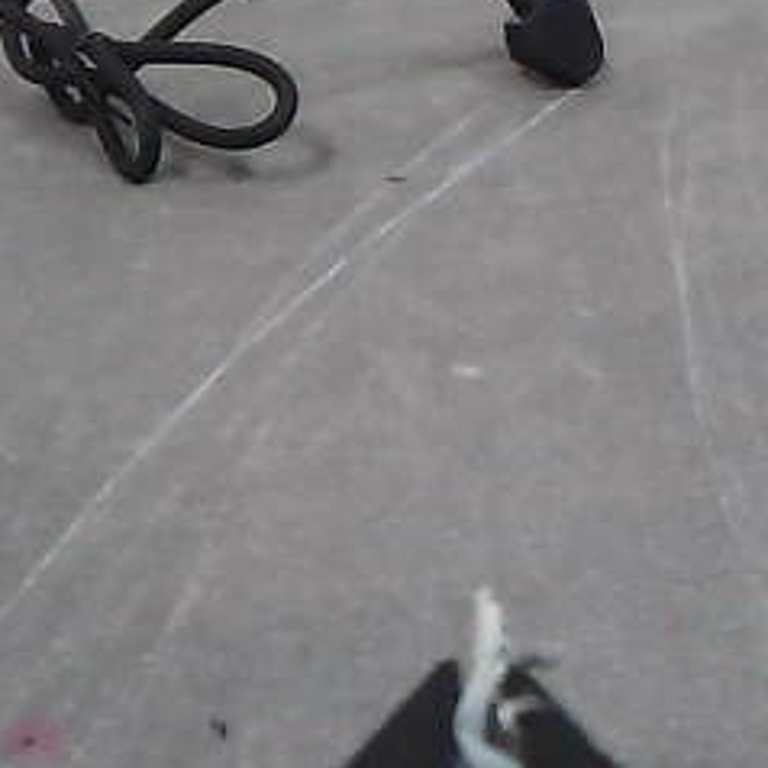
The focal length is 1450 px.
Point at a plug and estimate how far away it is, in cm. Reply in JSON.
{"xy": [556, 43], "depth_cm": 55.0}
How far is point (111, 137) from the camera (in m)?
0.499
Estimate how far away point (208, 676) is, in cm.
29.7
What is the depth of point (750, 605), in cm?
31.1
